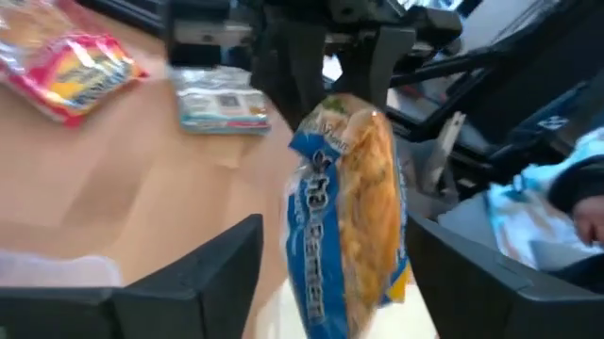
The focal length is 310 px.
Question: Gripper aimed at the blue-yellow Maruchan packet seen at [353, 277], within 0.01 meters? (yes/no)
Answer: No.

